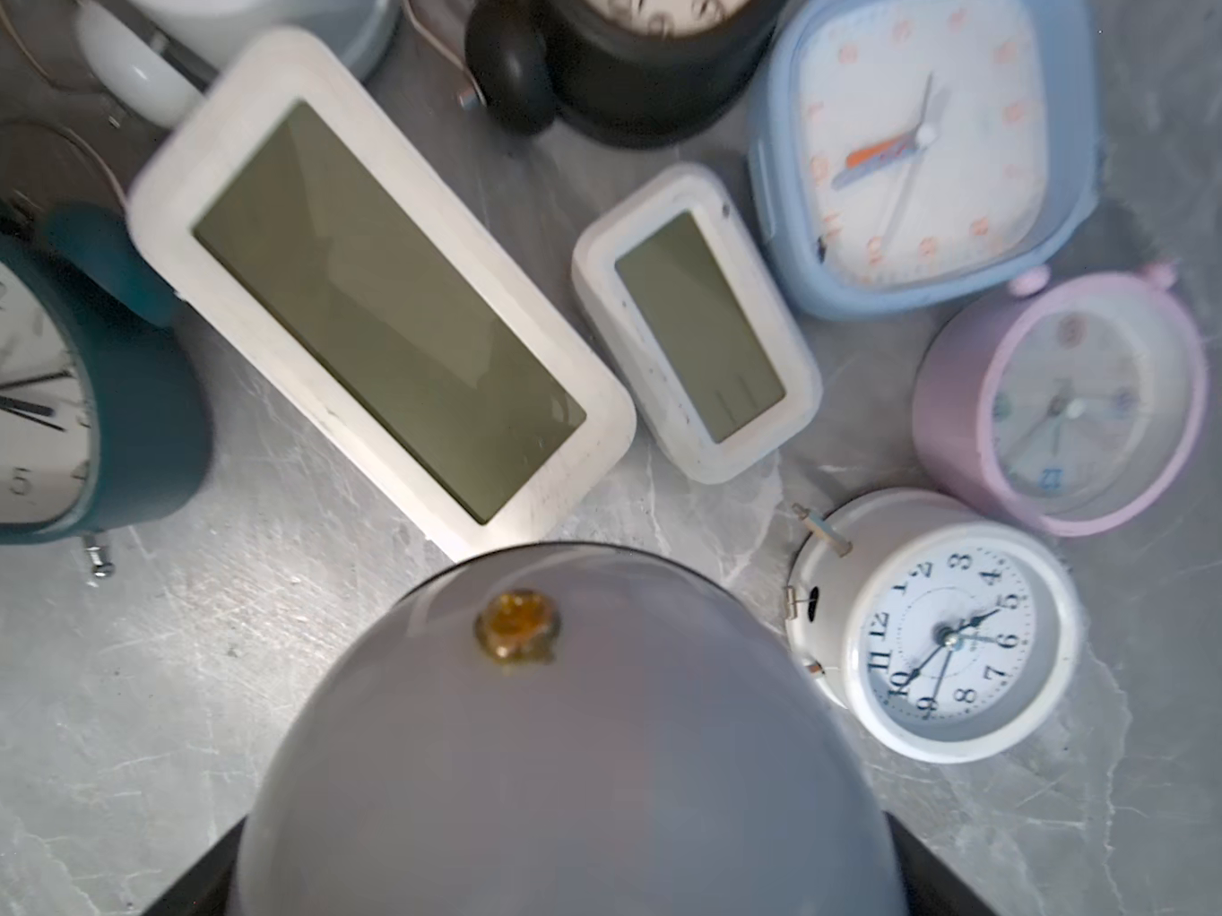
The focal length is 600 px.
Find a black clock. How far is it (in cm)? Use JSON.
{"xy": [630, 57], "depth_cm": 16.5}
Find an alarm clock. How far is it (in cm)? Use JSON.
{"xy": [923, 154], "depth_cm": 18.7}
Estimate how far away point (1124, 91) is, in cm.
22.3
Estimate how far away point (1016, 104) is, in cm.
18.4
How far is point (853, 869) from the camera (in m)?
0.063
